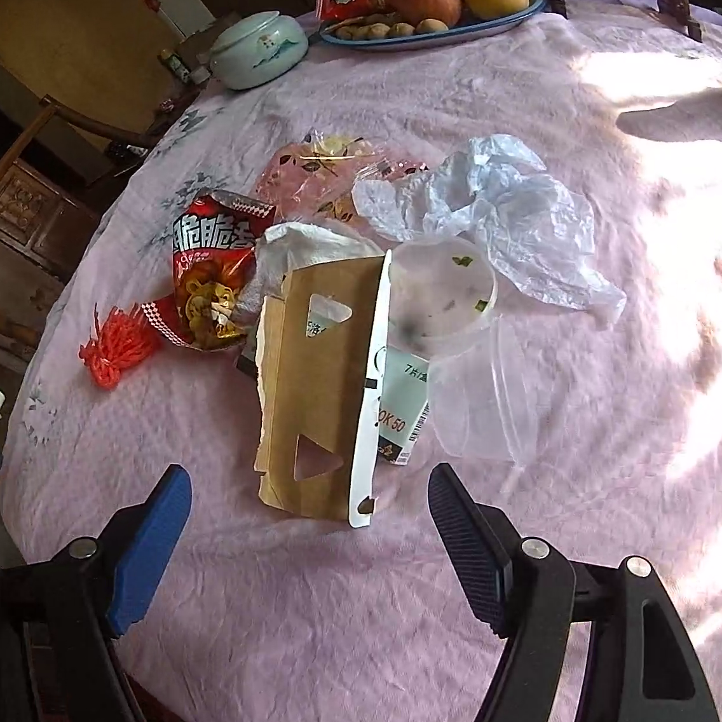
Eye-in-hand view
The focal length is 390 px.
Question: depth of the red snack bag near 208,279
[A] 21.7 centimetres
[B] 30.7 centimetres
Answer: A

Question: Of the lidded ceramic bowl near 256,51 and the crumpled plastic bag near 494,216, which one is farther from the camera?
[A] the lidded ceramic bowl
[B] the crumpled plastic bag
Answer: A

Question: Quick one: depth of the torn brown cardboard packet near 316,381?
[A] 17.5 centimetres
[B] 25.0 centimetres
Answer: A

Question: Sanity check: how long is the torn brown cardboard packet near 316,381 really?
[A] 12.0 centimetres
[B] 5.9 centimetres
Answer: A

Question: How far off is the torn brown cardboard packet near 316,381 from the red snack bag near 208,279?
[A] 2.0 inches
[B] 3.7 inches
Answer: B

